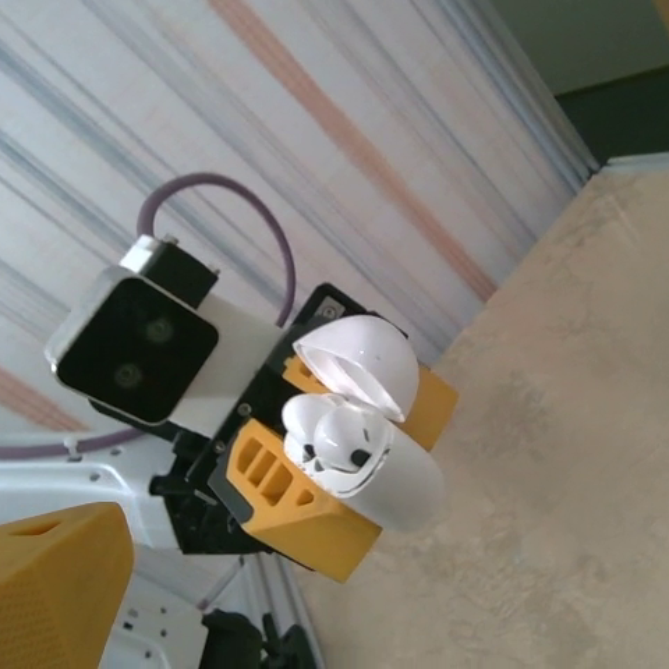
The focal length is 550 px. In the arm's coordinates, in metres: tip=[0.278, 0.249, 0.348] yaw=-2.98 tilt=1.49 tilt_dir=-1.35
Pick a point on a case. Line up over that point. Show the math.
Case: at (385, 474)
Going straight down, the gripper lands: below the image
Error right in the image ≈ -0.008 m
Error up in the image ≈ 0.020 m
Image right, in the arm's axes = (cos(yaw), sin(yaw)) = (cos(-2.98), sin(-2.98)) = (-0.987, -0.161)
Image up, in the arm's axes = (-sin(yaw), cos(yaw)) = (0.161, -0.987)
Move = error right · image right + error up · image up = -0.008 · (-0.987, -0.161) + 0.020 · (0.161, -0.987) = (0.011, -0.018) m
New position = tip + move = (0.278, 0.249) + (0.011, -0.018) = (0.289, 0.231) m
Distance to move = √(0.011² + (-0.018)²) = 0.021 m
Lined up to begin with (within 0.02 m)? 0.021 ≥ 0.02, so no
